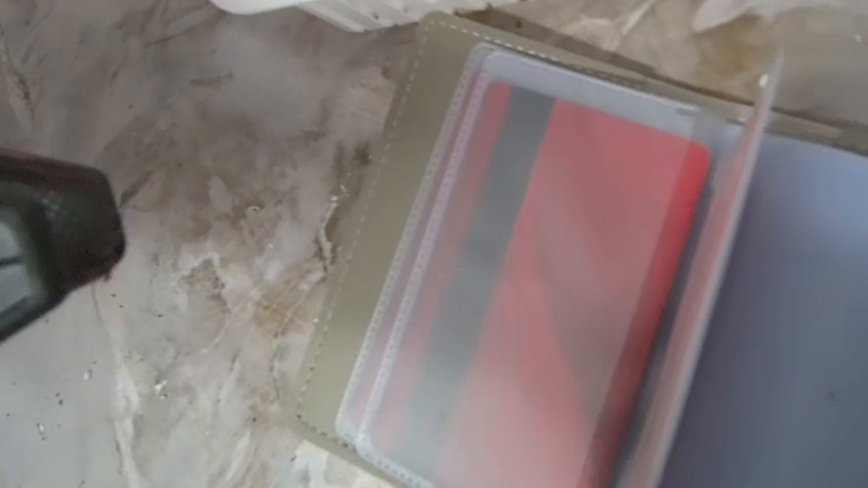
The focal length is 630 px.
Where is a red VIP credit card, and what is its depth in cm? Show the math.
Pixel: (515, 381)
Opposite edges: (421, 282), (649, 354)
Size in the image = √((649 − 421)² + (354 − 282)²) = 239 px
Physical size ≈ 5.5 cm
Depth = focal length × physical size / size in the image = 630 × 5.5 / 239 = 14.5 cm
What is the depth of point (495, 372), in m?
0.14
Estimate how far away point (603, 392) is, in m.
0.13
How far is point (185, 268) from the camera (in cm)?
19.8
